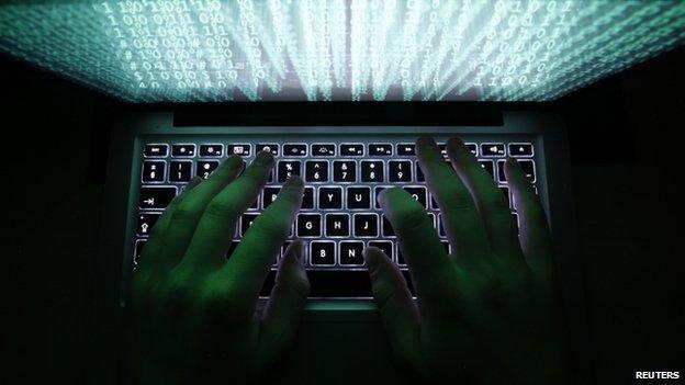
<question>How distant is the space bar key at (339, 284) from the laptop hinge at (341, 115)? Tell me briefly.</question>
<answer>roughly 12.0 centimeters</answer>
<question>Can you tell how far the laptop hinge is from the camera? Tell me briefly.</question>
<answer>The camera is 30.4 centimeters from the laptop hinge.</answer>
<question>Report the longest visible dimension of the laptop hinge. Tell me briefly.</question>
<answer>Best guess, 23.8 centimeters.</answer>
